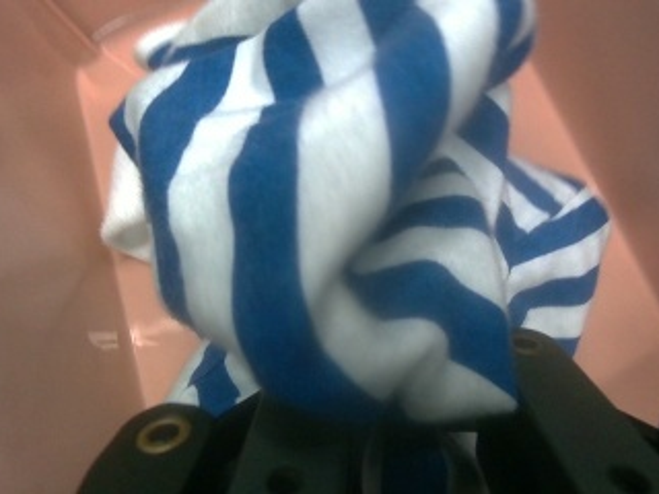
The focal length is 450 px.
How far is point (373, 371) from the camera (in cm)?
6.2
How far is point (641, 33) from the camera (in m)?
0.123
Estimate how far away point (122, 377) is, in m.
0.144
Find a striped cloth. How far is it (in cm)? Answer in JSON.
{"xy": [359, 241], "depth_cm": 6.1}
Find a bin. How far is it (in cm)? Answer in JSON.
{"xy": [52, 348], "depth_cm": 12.1}
